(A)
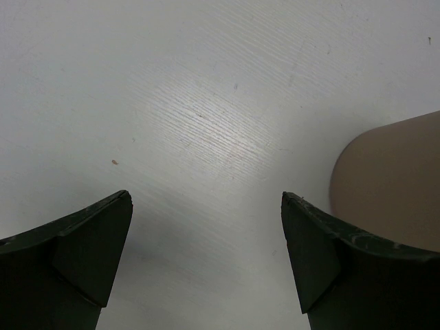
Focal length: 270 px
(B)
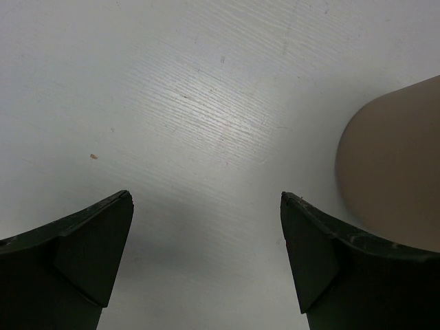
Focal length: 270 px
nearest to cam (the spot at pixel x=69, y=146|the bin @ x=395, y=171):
bin @ x=395, y=171
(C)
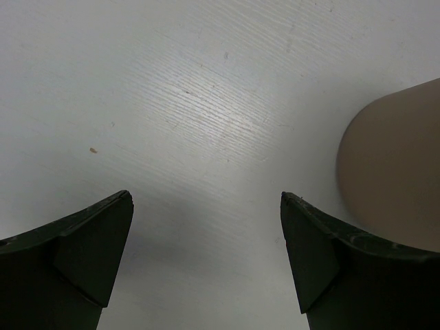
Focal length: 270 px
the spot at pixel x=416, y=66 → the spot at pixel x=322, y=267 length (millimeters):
305
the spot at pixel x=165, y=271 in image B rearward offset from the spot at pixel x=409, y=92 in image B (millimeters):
46
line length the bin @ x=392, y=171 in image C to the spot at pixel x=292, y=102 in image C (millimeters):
111
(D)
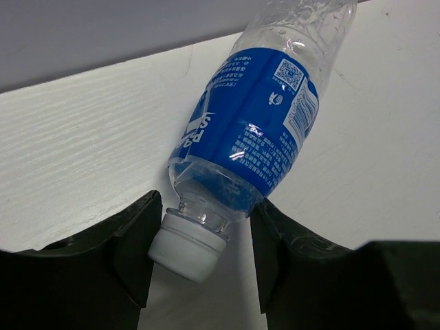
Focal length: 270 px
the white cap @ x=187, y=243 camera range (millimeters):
106
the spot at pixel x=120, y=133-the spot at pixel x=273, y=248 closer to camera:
spot at pixel x=273, y=248
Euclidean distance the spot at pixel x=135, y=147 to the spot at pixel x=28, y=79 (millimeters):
69
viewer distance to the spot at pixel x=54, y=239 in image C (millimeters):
80
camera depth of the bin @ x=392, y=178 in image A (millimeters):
219
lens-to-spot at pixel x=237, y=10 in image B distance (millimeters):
259
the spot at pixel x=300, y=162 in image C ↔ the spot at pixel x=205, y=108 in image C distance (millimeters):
111
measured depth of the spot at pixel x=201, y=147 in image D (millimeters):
112
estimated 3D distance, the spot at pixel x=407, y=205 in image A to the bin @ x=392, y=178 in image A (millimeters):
26
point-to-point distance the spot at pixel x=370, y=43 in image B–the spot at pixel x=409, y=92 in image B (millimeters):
94
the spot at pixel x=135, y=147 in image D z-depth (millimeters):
155
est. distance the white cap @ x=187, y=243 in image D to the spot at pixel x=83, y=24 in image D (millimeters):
121
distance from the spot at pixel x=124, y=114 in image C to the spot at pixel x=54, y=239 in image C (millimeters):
183
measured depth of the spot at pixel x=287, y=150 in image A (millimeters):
304
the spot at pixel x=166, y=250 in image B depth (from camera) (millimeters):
261
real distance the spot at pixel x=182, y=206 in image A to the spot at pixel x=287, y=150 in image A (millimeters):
133
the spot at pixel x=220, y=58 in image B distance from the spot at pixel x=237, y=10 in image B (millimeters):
50
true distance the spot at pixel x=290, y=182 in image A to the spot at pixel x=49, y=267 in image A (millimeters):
264
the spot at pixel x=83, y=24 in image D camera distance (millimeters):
136
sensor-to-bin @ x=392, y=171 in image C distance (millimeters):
204
